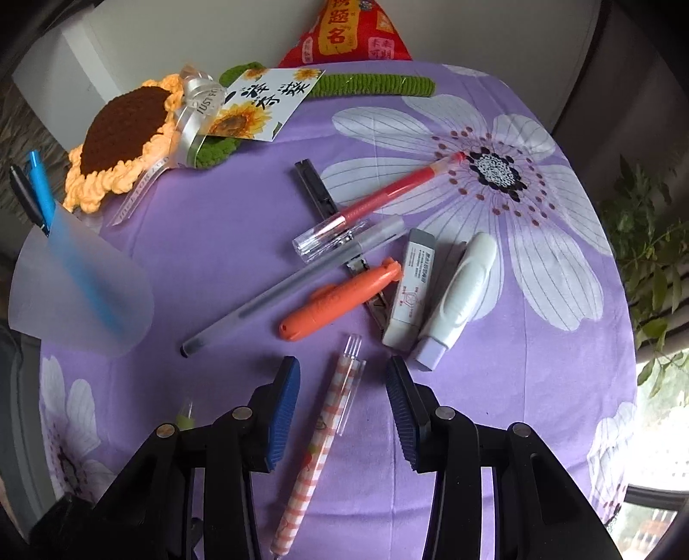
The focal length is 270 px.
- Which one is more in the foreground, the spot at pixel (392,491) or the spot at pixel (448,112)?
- the spot at pixel (392,491)
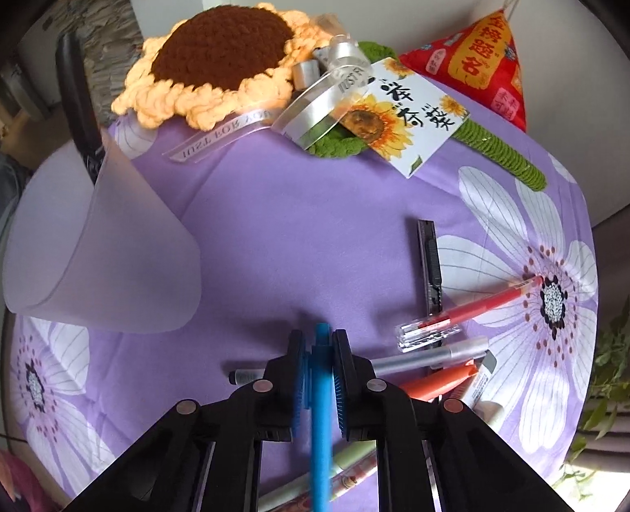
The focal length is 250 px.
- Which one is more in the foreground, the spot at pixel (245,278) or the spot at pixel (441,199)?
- the spot at pixel (245,278)
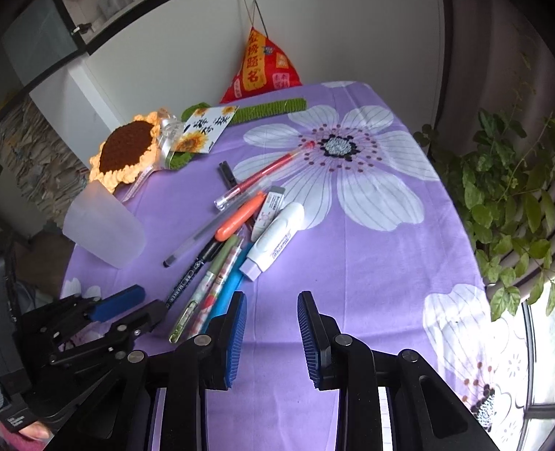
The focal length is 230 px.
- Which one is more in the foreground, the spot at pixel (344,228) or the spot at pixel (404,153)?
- the spot at pixel (344,228)
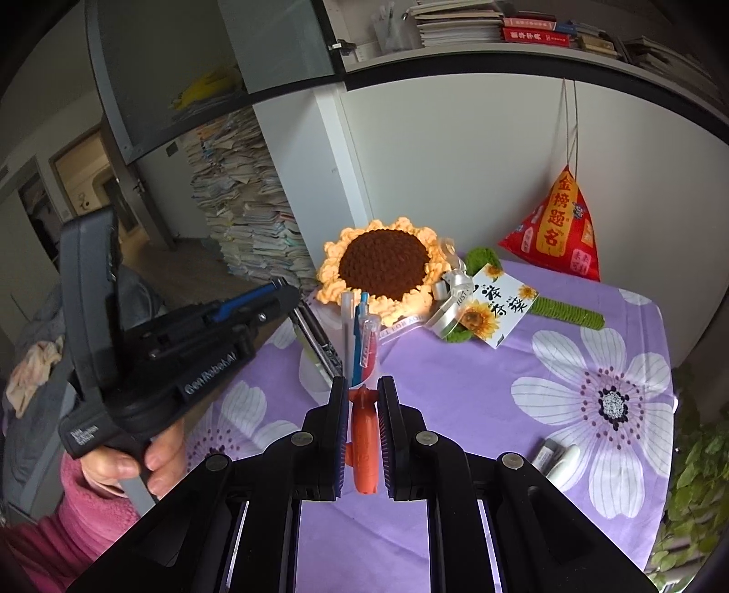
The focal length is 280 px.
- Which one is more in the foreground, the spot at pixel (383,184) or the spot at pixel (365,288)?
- the spot at pixel (365,288)
